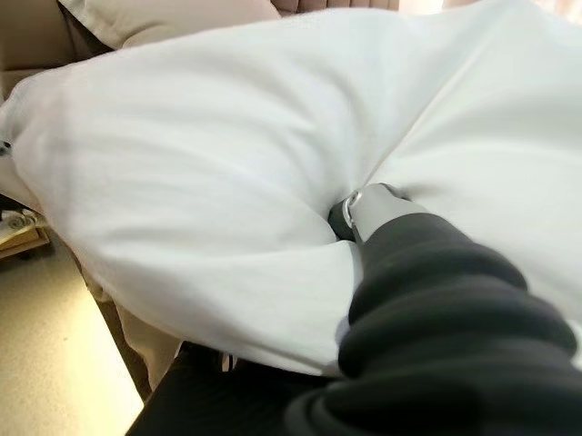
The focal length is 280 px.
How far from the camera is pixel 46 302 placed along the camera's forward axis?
0.497 metres

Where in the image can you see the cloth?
(181, 135)

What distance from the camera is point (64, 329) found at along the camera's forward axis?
46.0 cm

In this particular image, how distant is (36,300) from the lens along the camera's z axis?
0.497 m
